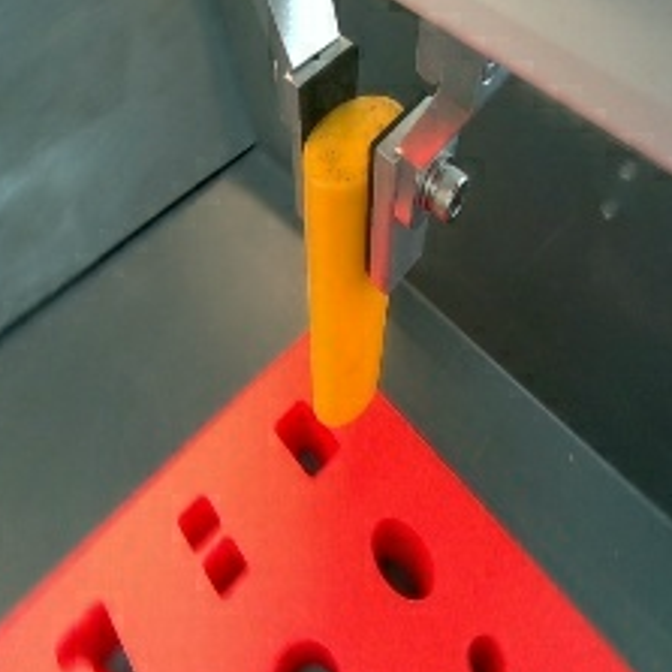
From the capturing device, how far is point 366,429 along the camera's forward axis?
0.934 ft

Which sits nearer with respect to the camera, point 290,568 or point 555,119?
point 290,568

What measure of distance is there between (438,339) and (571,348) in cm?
9.6

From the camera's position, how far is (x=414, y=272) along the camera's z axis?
39.6 centimetres

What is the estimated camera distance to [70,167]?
0.404m

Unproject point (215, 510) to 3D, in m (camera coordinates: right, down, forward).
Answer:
(-0.068, 0.074, 0.264)

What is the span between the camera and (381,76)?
356 millimetres

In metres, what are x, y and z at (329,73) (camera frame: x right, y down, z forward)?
(-0.002, -0.056, 0.132)

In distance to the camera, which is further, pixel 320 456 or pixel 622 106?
pixel 320 456

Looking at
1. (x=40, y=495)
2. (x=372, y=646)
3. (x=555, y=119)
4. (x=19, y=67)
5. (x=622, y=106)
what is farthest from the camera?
(x=19, y=67)

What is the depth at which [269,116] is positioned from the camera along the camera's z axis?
0.459m

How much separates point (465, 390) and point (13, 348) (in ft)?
1.182

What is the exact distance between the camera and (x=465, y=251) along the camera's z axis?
35.7 cm

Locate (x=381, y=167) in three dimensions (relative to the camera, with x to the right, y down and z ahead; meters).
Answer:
(0.011, -0.032, 0.119)

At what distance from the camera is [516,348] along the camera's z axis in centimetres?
35.0

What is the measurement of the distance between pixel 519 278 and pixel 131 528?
0.909 feet

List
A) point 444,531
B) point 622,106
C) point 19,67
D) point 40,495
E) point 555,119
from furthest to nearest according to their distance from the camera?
point 19,67
point 40,495
point 555,119
point 444,531
point 622,106

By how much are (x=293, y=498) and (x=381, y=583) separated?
5.8 centimetres

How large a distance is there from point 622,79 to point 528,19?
0.014 meters

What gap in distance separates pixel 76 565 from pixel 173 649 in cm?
6.6

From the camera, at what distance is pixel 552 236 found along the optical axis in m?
0.308

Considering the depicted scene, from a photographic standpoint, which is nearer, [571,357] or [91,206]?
[571,357]

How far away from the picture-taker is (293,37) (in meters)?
0.125
